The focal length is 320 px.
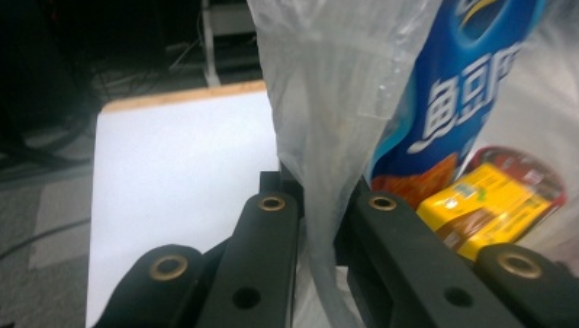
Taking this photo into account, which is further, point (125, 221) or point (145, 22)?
point (145, 22)

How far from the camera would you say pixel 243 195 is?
11.99 inches

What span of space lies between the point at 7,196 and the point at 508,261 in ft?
4.748

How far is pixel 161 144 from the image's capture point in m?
0.348

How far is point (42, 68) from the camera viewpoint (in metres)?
1.194

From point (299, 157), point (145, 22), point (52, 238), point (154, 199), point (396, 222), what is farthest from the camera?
point (145, 22)

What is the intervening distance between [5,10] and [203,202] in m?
1.292

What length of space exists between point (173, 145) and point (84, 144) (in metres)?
1.220

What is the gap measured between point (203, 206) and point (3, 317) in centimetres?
91.5

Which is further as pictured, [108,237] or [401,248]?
[108,237]

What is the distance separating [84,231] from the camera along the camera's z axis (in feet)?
3.282

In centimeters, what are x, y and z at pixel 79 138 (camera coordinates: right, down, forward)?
(-91.2, -11.0, 133.5)

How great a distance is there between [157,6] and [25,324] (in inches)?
52.70

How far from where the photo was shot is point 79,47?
1.633m

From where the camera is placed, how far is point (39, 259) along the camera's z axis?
0.921 meters

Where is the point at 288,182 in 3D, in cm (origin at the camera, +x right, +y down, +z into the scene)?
(0.0, 0.5, 9.2)

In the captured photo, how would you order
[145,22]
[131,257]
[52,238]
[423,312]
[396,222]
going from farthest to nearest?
[145,22]
[52,238]
[131,257]
[396,222]
[423,312]

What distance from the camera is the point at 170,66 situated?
68.30 inches

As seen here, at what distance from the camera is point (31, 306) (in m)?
0.824

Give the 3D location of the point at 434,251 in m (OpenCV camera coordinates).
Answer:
(0.028, 0.017, 0.061)

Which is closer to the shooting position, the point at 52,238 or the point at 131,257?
the point at 131,257

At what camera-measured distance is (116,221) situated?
10.62 inches

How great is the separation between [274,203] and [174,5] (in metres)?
1.776
